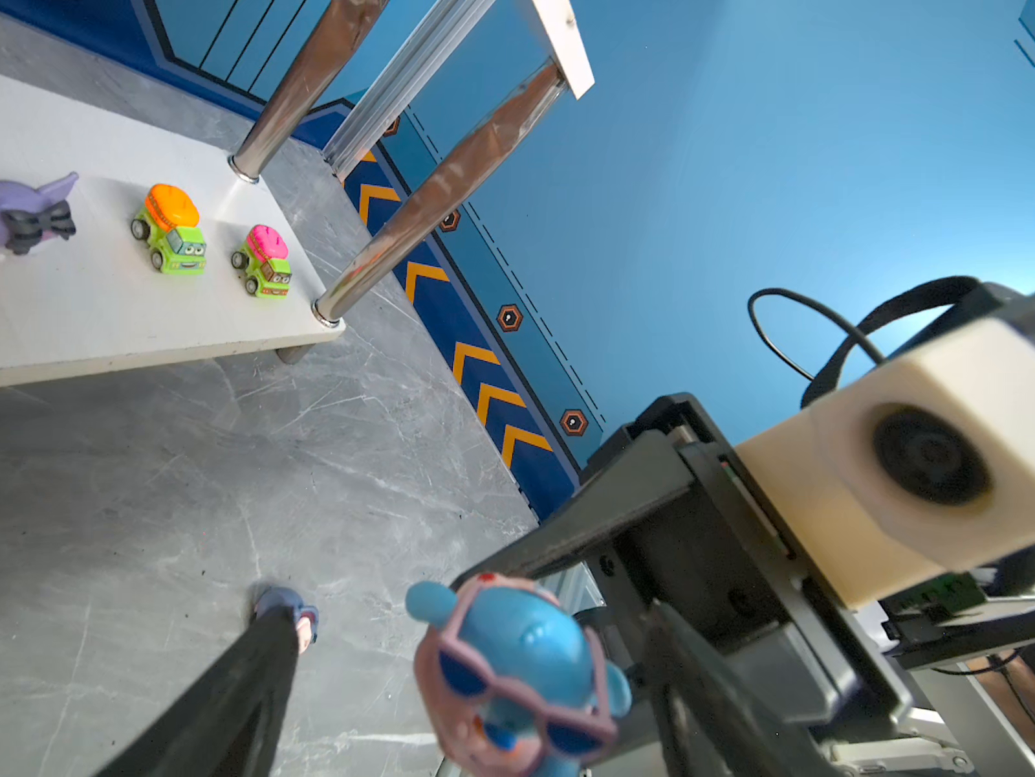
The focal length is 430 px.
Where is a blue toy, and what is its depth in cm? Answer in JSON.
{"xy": [497, 667], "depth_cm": 8.3}
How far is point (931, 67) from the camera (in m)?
0.498
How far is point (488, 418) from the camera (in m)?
0.794
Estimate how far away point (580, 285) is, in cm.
69.2
